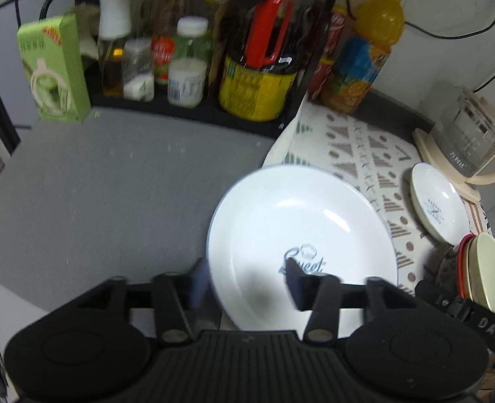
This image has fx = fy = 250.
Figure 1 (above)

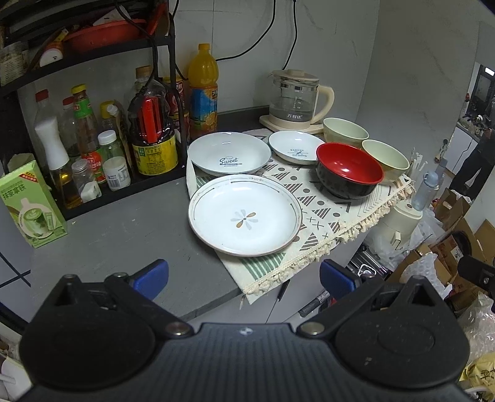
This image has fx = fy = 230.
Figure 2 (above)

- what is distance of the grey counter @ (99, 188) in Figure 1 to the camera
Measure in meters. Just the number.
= 0.259
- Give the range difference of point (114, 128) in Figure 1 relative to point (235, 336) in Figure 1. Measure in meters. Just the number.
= 0.251
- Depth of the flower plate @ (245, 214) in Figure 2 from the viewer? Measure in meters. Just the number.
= 0.435
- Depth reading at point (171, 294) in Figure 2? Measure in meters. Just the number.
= 0.317
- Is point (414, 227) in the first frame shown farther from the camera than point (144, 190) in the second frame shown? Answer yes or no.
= No
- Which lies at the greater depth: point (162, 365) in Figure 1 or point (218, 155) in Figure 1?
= point (218, 155) in Figure 1
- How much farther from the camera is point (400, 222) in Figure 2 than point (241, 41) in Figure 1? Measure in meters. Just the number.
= 0.649
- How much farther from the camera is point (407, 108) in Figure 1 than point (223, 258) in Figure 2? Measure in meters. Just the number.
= 0.109
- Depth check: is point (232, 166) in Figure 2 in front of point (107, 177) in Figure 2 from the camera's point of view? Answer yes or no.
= No
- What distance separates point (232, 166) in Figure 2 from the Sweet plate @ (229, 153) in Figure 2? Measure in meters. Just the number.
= 0.060
